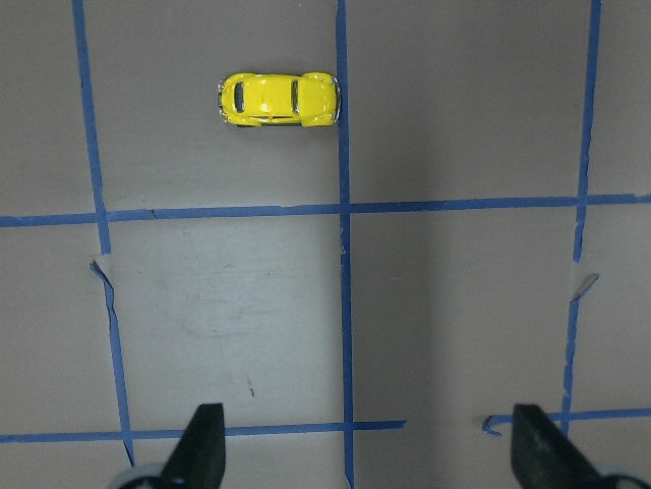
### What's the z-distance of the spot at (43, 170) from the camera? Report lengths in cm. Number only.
45.9

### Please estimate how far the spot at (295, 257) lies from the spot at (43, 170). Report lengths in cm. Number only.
26.1

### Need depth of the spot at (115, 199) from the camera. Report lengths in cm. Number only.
46.7

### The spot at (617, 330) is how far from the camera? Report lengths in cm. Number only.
50.9

